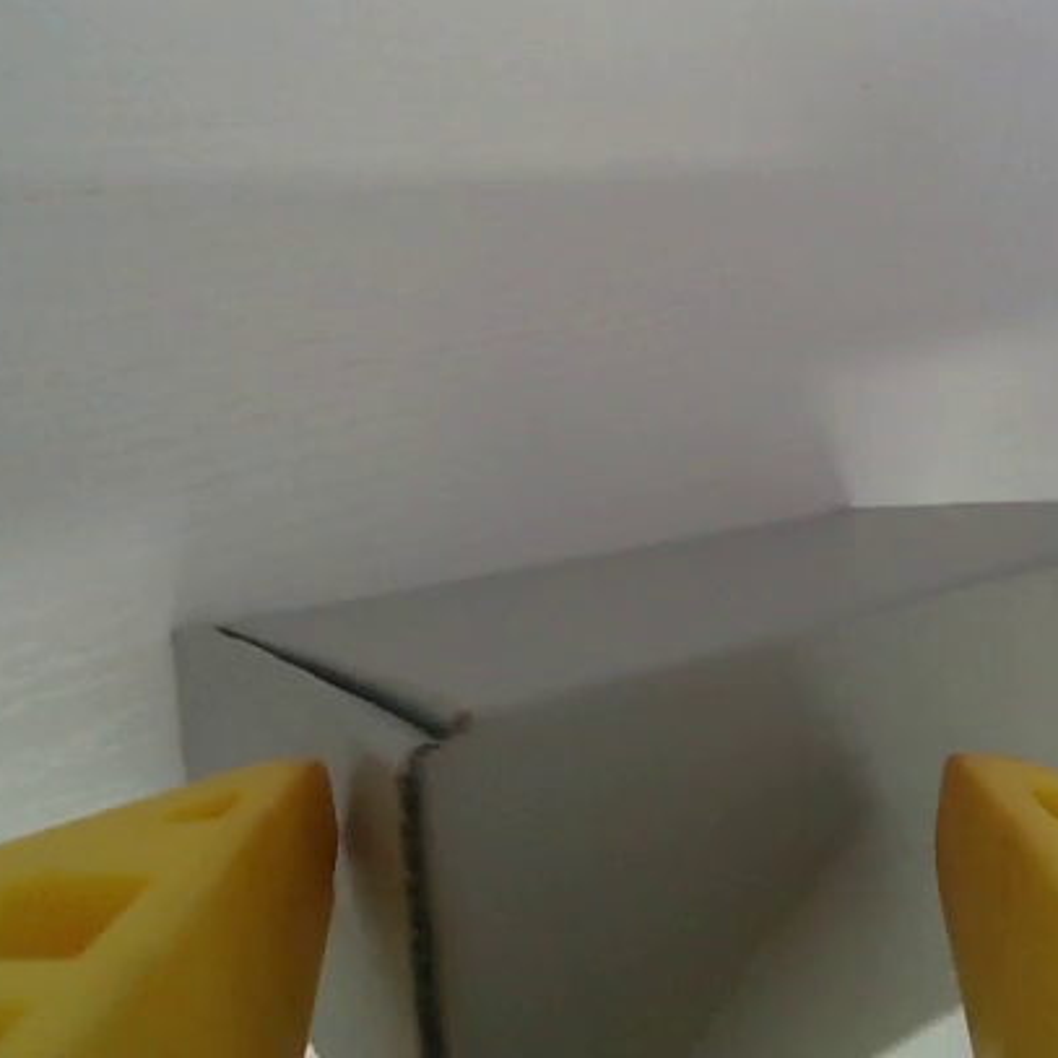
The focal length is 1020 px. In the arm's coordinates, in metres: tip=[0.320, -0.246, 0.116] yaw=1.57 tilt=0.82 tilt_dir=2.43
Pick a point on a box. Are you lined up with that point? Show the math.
Box: pixel (638, 778)
Spot straight below the gripper: (618, 812)
Gap right in the picture: about 0.002 m
Gap up in the picture: about 0.003 m
Picture right, in the arm's axes = (cos(yaw), sin(yaw)) = (cos(1.57), sin(1.57)) = (0.001, 1.000)
Picture up, in the arm's axes = (-sin(yaw), cos(yaw)) = (-1.000, 0.001)
Move = gap right * picture right + gap up * picture up = 0.002 * (0.001, 1.000) + 0.003 * (-1.000, 0.001) = (-0.003, 0.002) m
Target = tip + move = (0.320, -0.246) + (-0.003, 0.002) = (0.317, -0.244) m
Distance to move = sqrt((-0.003)^2 + 0.002^2) = 0.004 m
Lined up (within 0.02 m)? 0.004 < 0.02, so yes
